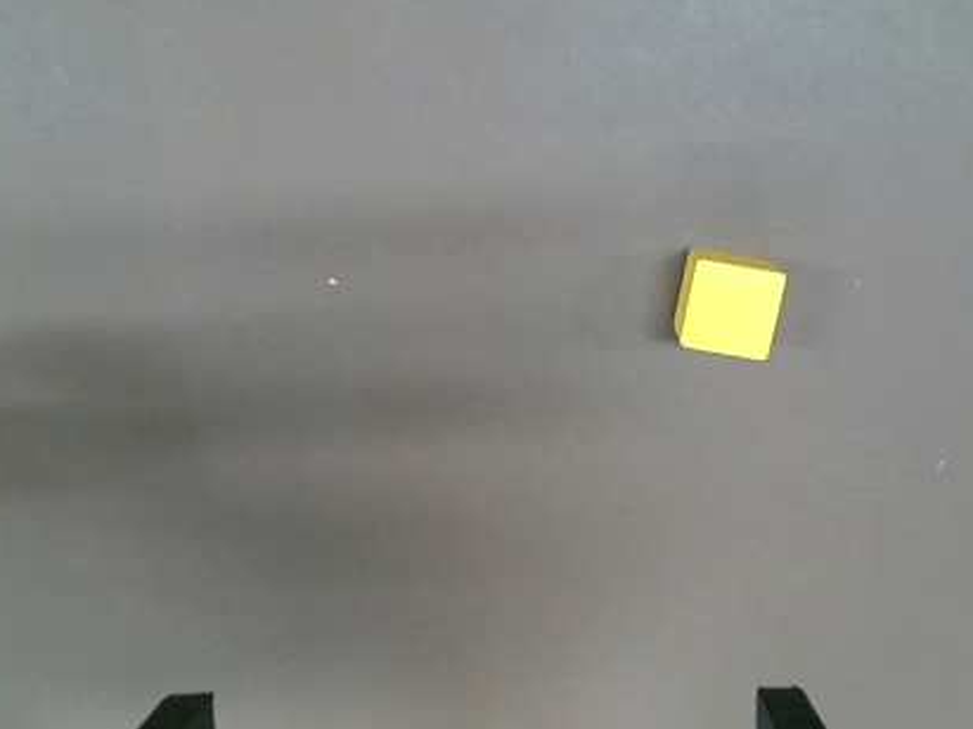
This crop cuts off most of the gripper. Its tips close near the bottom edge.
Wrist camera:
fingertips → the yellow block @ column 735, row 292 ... 14.4 in.
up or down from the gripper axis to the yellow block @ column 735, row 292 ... Up.
